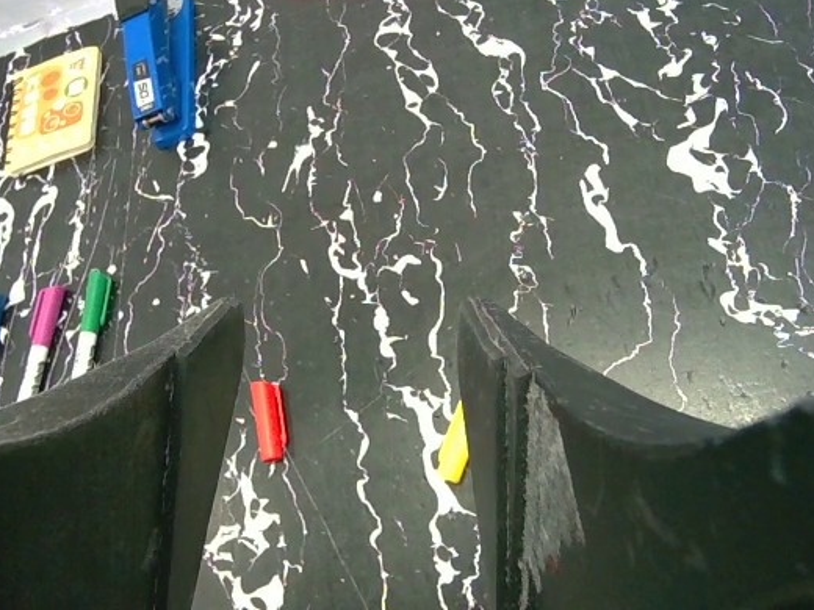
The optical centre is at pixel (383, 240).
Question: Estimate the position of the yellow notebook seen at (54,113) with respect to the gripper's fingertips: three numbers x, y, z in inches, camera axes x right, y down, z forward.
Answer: -9.8, -4.6, 13.0

